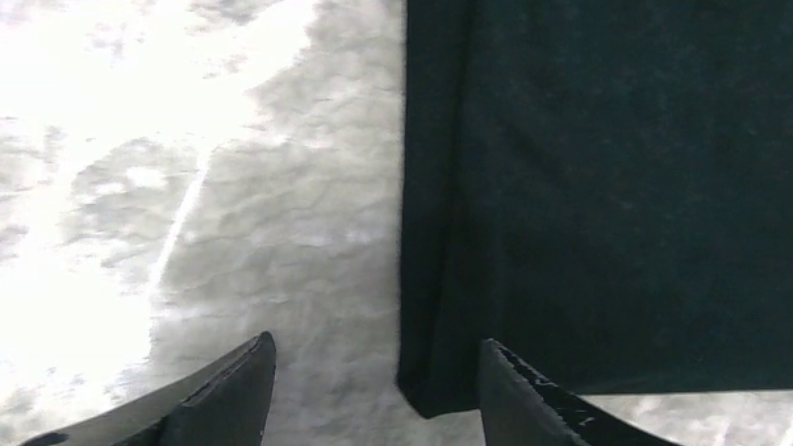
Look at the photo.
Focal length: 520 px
From the wrist camera view, is the black cloth @ (610,205) on the gripper's left side?
nope
Moving forward 0.13 m along where it's aimed, does the hand stay short of the black cloth @ (610,205)?
nope
